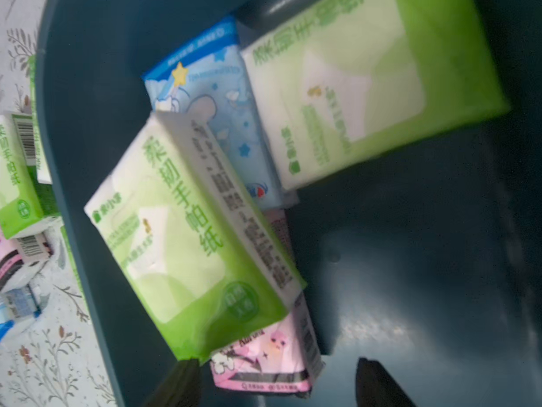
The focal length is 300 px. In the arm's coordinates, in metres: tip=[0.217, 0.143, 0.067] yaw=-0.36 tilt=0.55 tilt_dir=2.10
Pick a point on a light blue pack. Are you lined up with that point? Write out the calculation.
Light blue pack: pixel (215, 101)
Going straight down, the gripper lands at: (325, 311)
Offset right in the picture ≈ -0.037 m
Offset up in the picture ≈ 0.087 m
Picture right, in the arm's axes = (cos(yaw), sin(yaw)) = (cos(-0.36), sin(-0.36)) = (0.936, -0.352)
Picture up, in the arm's axes = (-sin(yaw), cos(yaw)) = (0.352, 0.936)
Move = offset right × picture right + offset up × picture up = -0.037 × (0.936, -0.352) + 0.087 × (0.352, 0.936) = (-0.004, 0.094) m
New position = tip + move = (0.217, 0.143) + (-0.004, 0.094) = (0.213, 0.237) m
Distance to move = √((-0.004)² + 0.094²) = 0.094 m
Lined up (within 0.02 m)? 0.094 ≥ 0.02, so no
